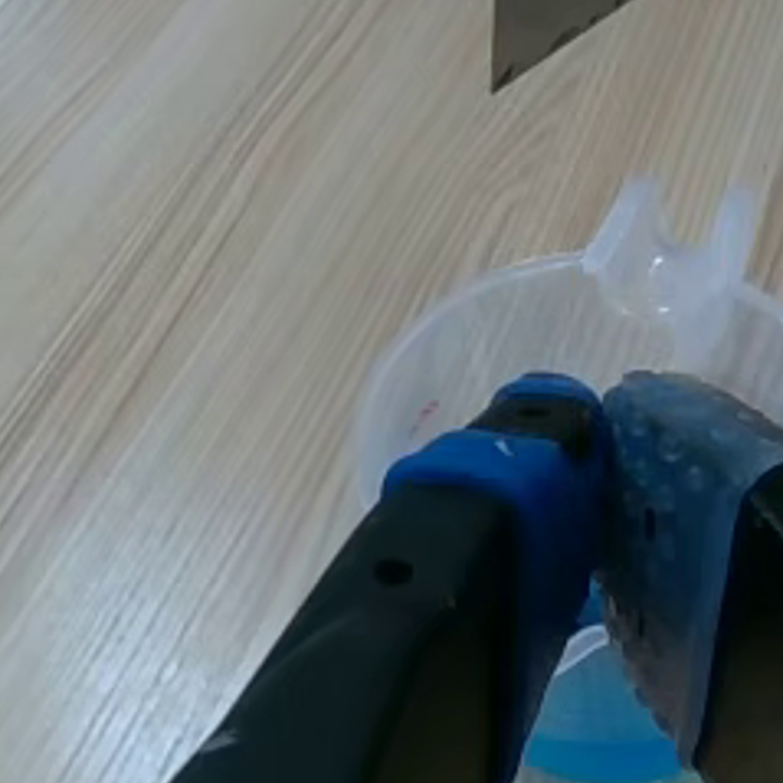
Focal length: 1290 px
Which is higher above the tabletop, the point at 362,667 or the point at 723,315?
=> The point at 362,667.
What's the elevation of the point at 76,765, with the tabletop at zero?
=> Roughly 0 mm.
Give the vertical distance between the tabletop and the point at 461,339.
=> Roughly 81 mm.
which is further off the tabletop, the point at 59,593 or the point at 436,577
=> The point at 436,577.
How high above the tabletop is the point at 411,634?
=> Roughly 205 mm.
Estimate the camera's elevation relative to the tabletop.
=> Roughly 270 mm.
